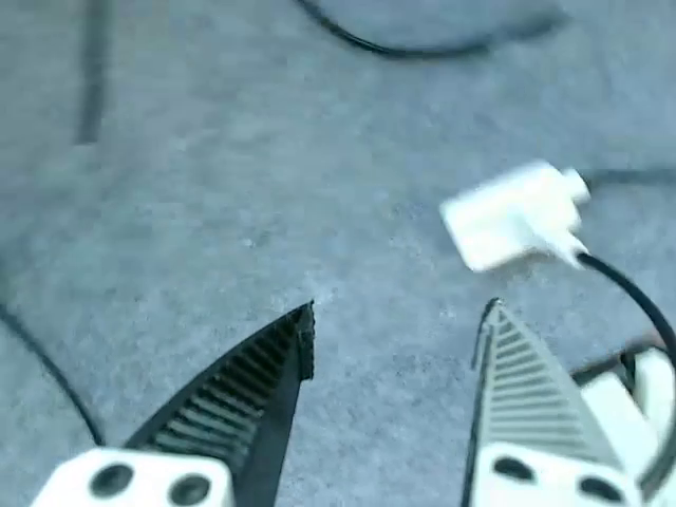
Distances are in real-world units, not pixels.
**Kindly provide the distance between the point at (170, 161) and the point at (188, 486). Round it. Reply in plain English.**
Approximately 8 inches.

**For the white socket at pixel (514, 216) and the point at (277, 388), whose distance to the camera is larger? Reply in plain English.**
That would be the white socket at pixel (514, 216).

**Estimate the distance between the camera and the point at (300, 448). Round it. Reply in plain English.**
It's 11 inches away.

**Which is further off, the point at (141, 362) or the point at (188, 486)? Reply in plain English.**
the point at (141, 362)

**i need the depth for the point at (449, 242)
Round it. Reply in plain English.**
Its depth is about 9 inches.

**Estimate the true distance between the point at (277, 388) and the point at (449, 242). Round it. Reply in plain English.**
I get 6 inches.

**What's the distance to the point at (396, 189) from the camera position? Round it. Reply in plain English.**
I'd estimate 9 inches.

